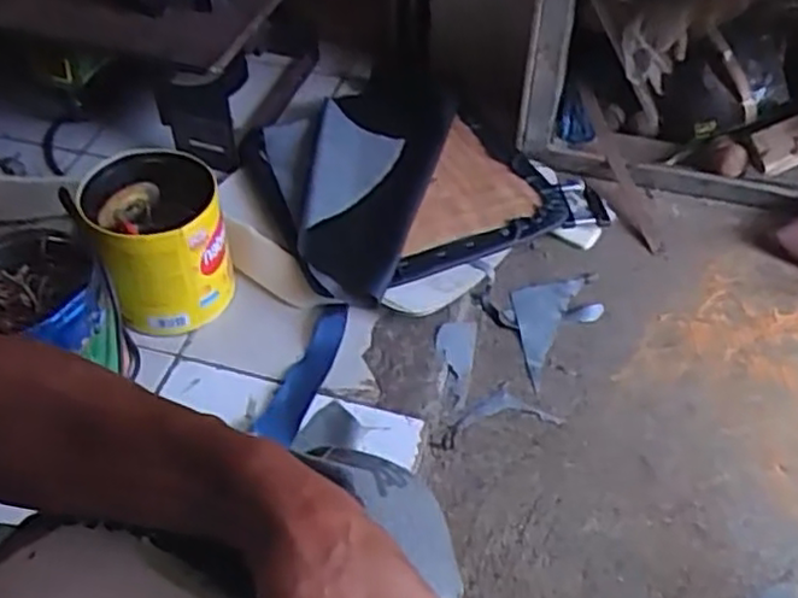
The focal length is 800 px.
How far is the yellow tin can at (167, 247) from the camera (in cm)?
90.8
